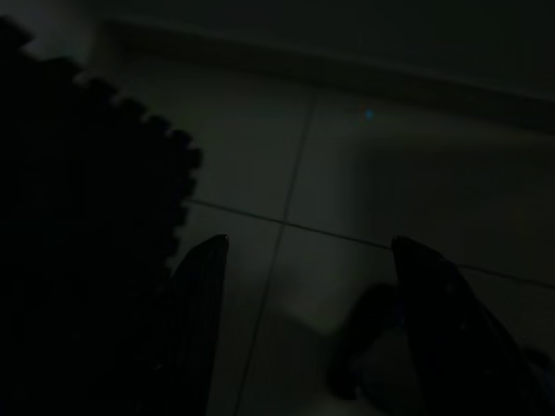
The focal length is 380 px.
Find the depth of the point at column 200, row 178. Use a full sentence. Answer: Along the camera's viewing axis, the point at column 200, row 178 is 0.667m out.
please estimate depth for the point at column 270, row 258
Use a full sentence. Answer: The point at column 270, row 258 appears at a camera distance of 0.636m.
Depth estimate for the point at column 320, row 137, please. Use a full sentence. Answer: The distance from the camera to the point at column 320, row 137 is 0.667m.
What is the depth value of the point at column 312, row 118? Use a full sentence. Answer: The point at column 312, row 118 lies at roughly 0.677m from the camera.
How far from the camera would you say the point at column 267, row 210 is? Use a full sentence. Answer: The camera is separated from the point at column 267, row 210 by 0.648m.
